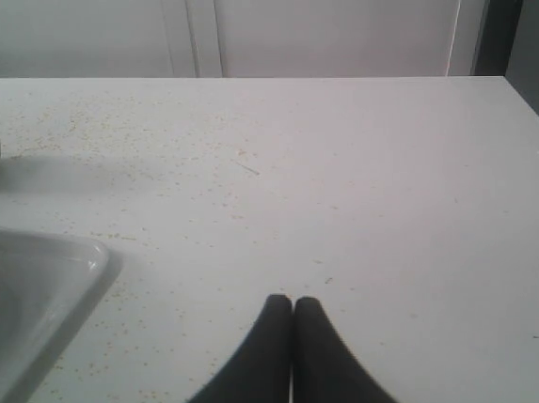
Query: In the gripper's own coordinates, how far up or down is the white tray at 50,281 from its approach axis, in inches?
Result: 4.3 inches down.
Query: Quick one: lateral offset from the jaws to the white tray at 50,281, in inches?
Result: 7.3 inches left.
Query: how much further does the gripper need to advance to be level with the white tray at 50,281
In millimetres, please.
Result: Approximately 218 millimetres.
